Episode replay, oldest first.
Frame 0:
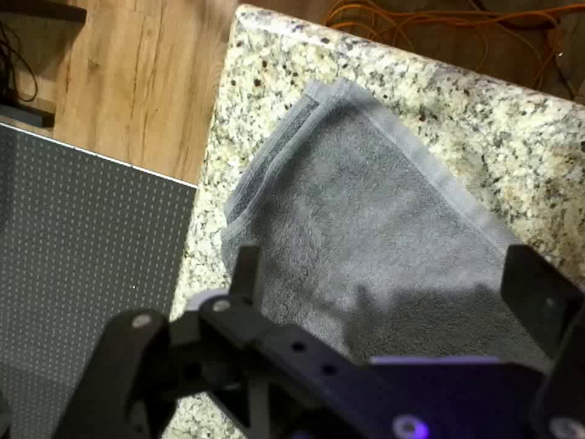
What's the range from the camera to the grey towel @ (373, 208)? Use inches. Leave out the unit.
15.9

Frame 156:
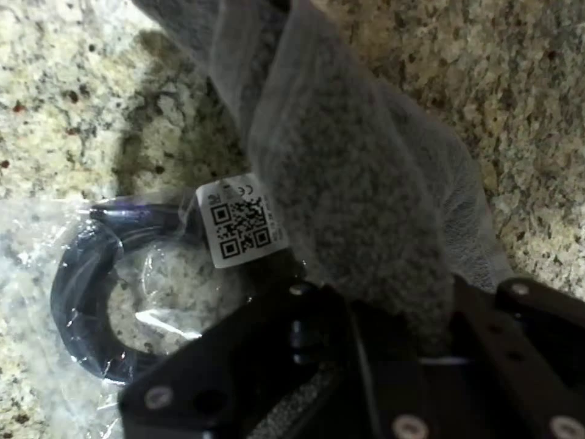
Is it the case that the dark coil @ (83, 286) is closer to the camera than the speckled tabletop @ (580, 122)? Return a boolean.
True

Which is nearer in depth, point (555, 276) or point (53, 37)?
point (53, 37)

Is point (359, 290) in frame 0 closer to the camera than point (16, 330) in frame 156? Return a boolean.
False

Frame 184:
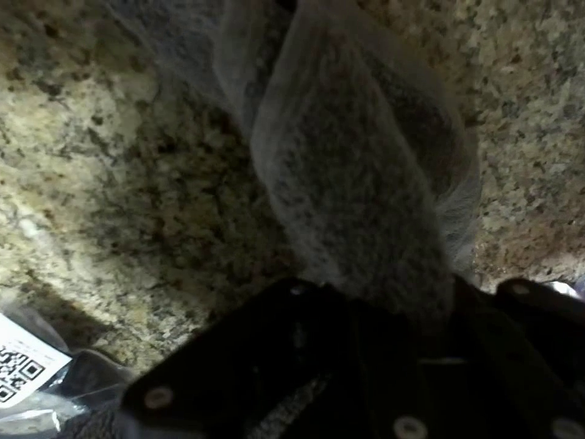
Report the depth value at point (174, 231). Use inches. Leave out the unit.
10.6

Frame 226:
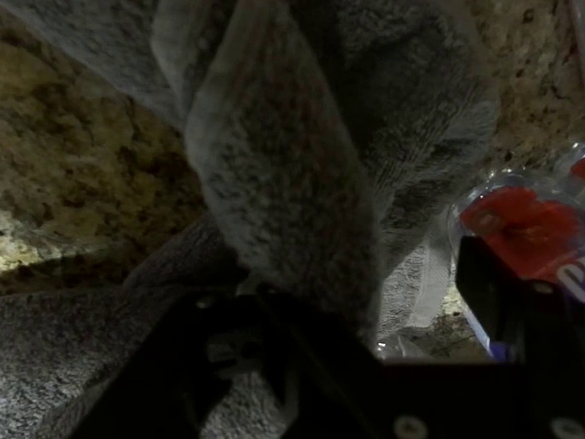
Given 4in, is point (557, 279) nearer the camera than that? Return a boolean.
False

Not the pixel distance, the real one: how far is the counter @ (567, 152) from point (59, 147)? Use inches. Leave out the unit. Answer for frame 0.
56.4

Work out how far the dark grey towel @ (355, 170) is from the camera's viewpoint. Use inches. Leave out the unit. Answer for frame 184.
4.4

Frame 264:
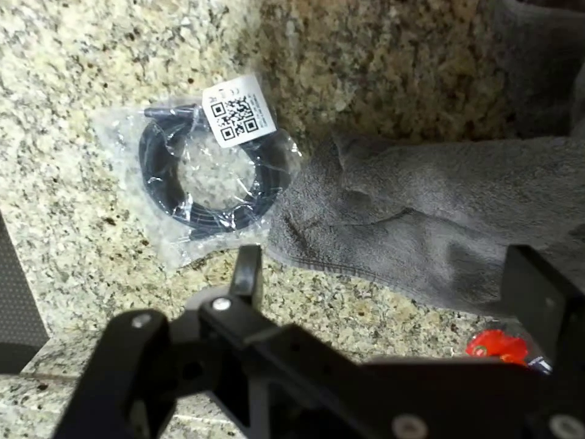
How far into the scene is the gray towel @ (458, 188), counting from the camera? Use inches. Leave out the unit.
11.5

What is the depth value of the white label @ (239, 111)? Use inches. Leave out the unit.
14.4

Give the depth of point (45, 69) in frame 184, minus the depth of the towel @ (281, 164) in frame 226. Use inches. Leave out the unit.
3.4

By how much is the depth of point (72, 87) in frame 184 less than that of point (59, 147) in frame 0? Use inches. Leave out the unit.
47.5

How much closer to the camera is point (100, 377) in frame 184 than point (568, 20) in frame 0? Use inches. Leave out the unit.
31.5

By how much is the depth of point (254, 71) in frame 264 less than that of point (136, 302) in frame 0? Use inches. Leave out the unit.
46.2

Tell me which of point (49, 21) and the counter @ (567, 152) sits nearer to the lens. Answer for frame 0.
counter @ (567, 152)

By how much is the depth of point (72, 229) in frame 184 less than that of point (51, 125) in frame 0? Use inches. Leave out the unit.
45.5

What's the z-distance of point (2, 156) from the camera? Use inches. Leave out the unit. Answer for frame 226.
7.9

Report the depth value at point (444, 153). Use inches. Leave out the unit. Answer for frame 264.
12.0

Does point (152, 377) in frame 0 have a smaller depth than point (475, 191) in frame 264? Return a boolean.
True

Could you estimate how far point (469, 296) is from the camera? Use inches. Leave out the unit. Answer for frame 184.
4.7

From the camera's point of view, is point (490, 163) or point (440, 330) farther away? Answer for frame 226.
point (440, 330)

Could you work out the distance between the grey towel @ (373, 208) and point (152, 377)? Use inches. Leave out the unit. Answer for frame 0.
12.8

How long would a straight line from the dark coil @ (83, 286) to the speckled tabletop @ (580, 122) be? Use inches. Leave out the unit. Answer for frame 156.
14.2

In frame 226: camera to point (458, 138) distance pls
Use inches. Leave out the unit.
7.9

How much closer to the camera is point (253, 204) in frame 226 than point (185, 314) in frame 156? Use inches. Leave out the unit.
6.2

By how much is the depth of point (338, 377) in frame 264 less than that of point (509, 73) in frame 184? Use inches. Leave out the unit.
6.9

